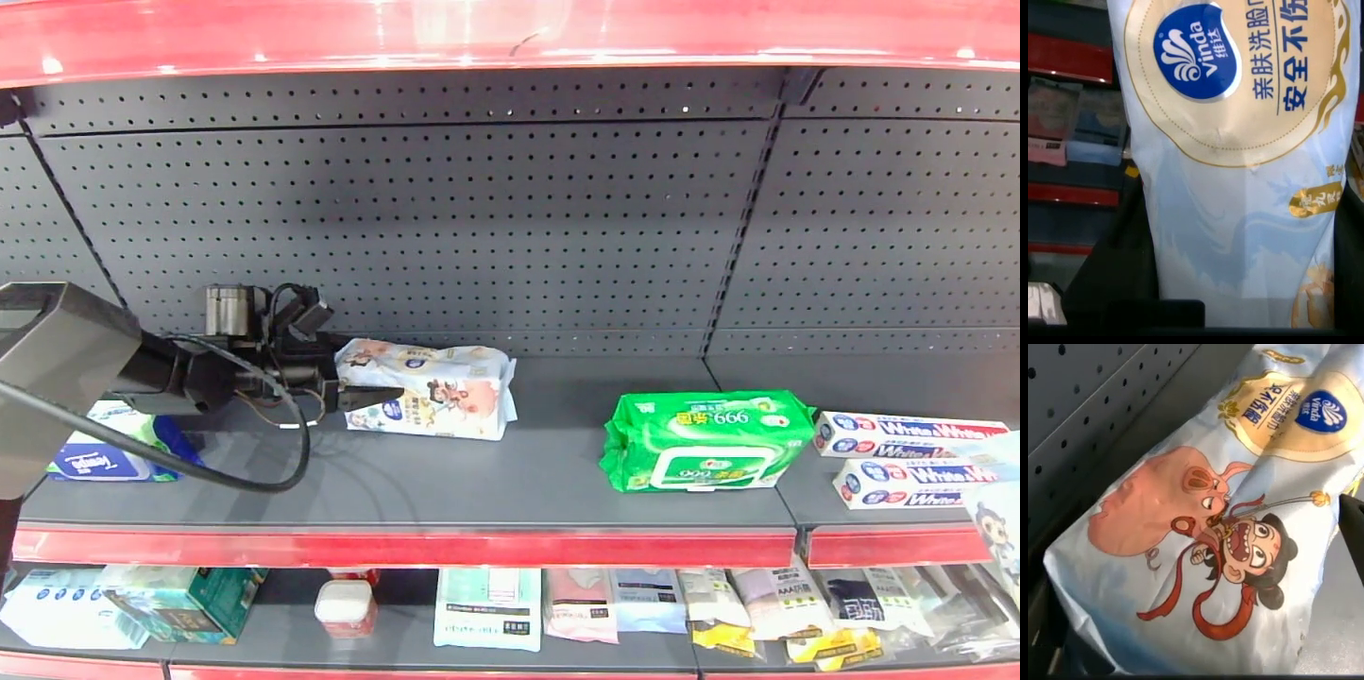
How far back from the lens is pixel 1083,148? Reply in plain English.
Answer:
About 694 mm from the camera.
Along the viewing direction, how far away is pixel 1102,218? Reply in plain English.
Answer:
1076 mm, roughly.
Compare the depth of pixel 1106,46 and pixel 1039,215. Which is farther? Reply in plain English.
Answer:
Pixel 1039,215.
Given 200 mm, is pixel 1079,74 nearer the camera than that? Write 1 for yes and 0 for no.
Answer:
0
Guess how far pixel 1075,31 is from the lens. Reply in plain English.
Answer:
It's roughly 336 mm from the lens.
What is the depth value of pixel 1064,278? Reply in plain English.
Answer:
About 1057 mm from the camera.
How far is pixel 1102,218 away from pixel 1079,74? Reply in plain English.
Answer:
It's about 805 mm.
